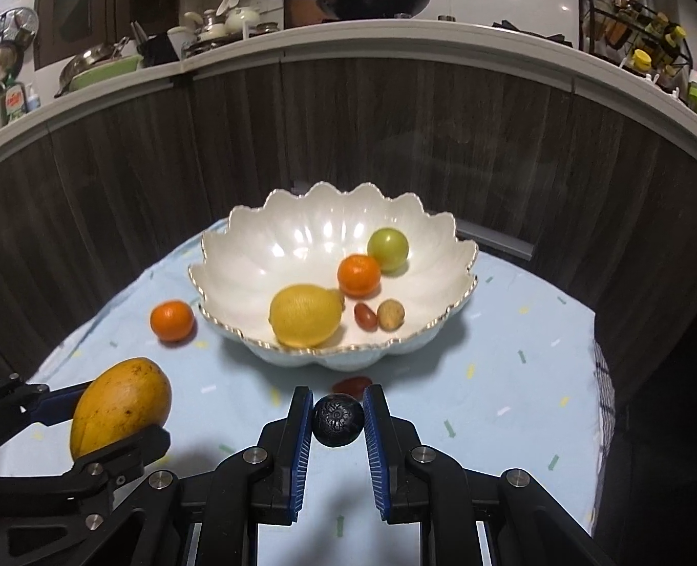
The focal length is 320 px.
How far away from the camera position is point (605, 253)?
0.451m

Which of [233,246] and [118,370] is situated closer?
[118,370]

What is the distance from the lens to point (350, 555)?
0.144m

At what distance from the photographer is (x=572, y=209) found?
1.496 feet

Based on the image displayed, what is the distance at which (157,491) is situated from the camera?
0.054m

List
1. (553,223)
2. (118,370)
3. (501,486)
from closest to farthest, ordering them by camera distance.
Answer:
(501,486), (118,370), (553,223)

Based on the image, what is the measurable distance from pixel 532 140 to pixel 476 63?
0.162 meters

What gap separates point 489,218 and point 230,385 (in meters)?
0.535

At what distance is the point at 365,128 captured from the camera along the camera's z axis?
0.593 metres

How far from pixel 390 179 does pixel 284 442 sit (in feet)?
2.033

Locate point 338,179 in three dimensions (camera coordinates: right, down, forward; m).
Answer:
(-0.021, -0.236, 0.695)

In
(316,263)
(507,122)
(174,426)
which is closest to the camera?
(174,426)

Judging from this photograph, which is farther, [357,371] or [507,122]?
[507,122]

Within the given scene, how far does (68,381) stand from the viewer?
0.229 m

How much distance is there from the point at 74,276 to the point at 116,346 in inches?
23.51

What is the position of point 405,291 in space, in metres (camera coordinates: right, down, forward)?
(0.062, 0.009, 0.340)

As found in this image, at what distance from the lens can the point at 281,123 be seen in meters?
0.678

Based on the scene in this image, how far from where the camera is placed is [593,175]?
1.309ft

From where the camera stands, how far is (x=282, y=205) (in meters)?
0.402

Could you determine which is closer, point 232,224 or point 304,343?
point 304,343

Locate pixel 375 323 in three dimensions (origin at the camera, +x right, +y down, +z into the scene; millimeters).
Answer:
(25, 37, 292)

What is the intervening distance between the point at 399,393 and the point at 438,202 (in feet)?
1.513

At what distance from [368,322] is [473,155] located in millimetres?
410
